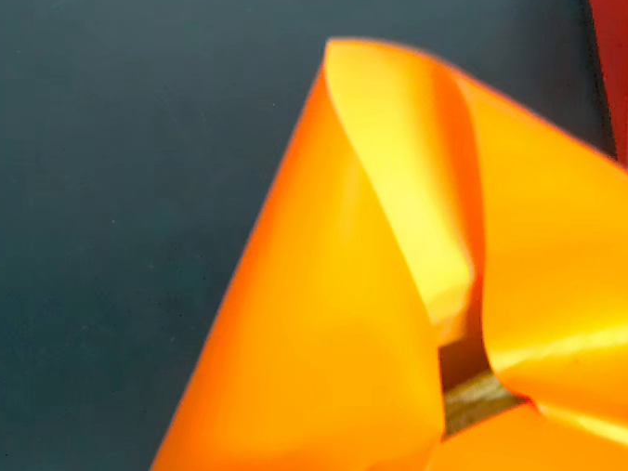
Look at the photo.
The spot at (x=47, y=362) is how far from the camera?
Roughly 22.8 centimeters

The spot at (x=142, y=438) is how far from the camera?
Roughly 22.4 centimeters

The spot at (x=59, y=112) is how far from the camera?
Roughly 25.8 centimeters

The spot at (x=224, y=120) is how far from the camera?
Roughly 26.6 centimeters

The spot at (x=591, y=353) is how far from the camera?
Roughly 12.5 centimeters

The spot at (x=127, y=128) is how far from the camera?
Roughly 25.9 centimeters

